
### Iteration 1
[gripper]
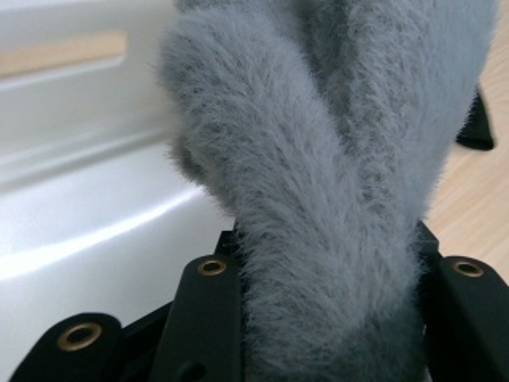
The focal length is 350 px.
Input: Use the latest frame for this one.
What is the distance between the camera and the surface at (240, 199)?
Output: 77 millimeters

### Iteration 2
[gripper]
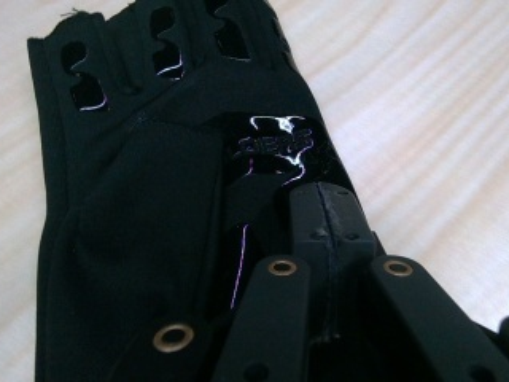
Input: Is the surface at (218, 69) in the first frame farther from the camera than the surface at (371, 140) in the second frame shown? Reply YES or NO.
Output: NO
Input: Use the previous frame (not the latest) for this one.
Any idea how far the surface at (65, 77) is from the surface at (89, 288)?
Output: 126 millimeters
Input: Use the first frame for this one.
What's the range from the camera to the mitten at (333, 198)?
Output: 72 millimeters
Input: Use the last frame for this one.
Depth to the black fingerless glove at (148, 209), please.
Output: 102 millimeters
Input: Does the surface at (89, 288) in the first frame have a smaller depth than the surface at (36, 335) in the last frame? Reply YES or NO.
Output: NO
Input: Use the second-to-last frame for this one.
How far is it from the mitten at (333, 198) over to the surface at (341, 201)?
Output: 2 millimeters
